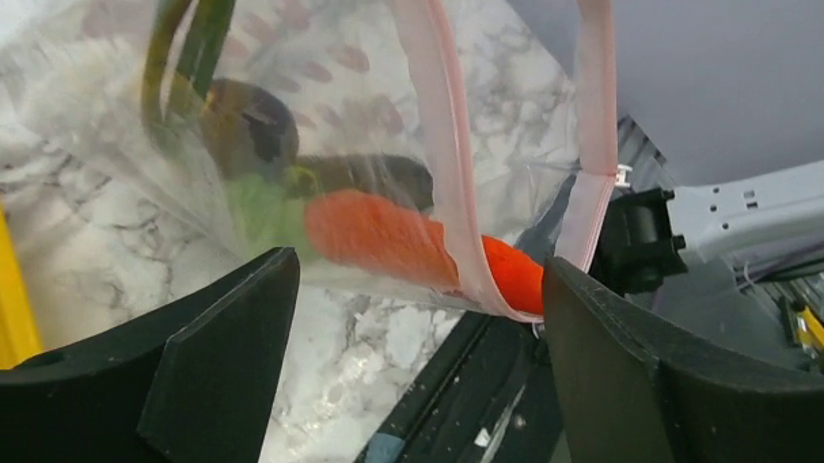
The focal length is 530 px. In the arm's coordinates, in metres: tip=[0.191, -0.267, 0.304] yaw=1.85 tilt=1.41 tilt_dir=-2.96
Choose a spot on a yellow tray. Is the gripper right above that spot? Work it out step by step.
Yellow tray: pixel (19, 334)
Where the gripper would land: (210, 402)
Error right in the image ≈ -0.111 m
Error up in the image ≈ 0.017 m
Image right, in the arm's axes = (cos(yaw), sin(yaw)) = (cos(1.85), sin(1.85)) = (-0.276, 0.961)
Image up, in the arm's axes = (-sin(yaw), cos(yaw)) = (-0.961, -0.276)
Move = error right × image right + error up × image up = -0.111 × (-0.276, 0.961) + 0.017 × (-0.961, -0.276) = (0.014, -0.111) m
Goal = tip + move = (0.191, -0.267) + (0.014, -0.111) = (0.205, -0.378) m
Distance to move = √(0.014² + (-0.111)²) = 0.112 m
Lined up (within 0.02 m)? 0.112 ≥ 0.02, so no
